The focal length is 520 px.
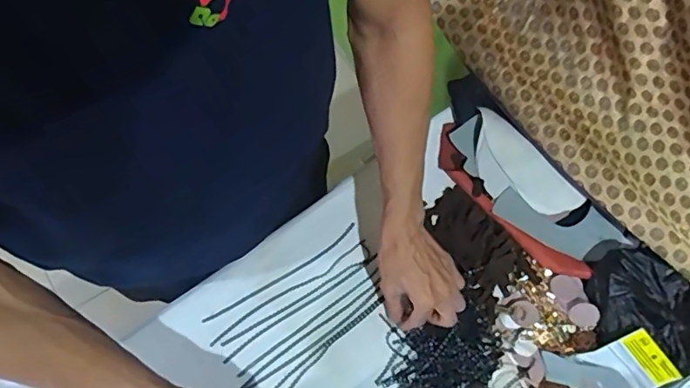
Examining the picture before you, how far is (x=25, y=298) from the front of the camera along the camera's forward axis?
41.0cm

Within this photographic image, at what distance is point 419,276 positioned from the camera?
0.582 m

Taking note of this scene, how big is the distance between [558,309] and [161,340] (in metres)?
0.506

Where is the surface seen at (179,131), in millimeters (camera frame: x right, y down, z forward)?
(-111, -42, 347)

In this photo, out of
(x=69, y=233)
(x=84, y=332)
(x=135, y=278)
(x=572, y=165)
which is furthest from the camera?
(x=572, y=165)

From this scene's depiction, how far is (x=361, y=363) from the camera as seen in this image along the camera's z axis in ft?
2.185

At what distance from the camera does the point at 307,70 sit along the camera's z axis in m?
0.372

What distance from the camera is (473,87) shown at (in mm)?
732

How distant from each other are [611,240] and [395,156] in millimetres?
378

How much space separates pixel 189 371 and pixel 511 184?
48.7cm

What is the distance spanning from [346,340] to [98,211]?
1.256 feet

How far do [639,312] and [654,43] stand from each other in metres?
0.319

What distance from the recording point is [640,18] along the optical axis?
611 mm

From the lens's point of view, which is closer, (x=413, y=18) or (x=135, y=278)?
(x=413, y=18)

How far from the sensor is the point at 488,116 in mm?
712

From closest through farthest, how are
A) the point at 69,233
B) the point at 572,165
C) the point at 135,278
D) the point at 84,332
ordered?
1. the point at 69,233
2. the point at 84,332
3. the point at 135,278
4. the point at 572,165

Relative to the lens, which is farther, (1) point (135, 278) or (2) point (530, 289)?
(2) point (530, 289)

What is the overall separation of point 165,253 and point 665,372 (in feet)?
1.922

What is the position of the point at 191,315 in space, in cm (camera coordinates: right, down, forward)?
(-19.7, 15.6, 66.6)

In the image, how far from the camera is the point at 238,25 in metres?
0.301

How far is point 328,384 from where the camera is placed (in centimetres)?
65.7

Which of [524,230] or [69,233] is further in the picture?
[524,230]

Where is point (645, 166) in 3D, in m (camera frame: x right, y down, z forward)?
(0.402, -0.037, 0.696)
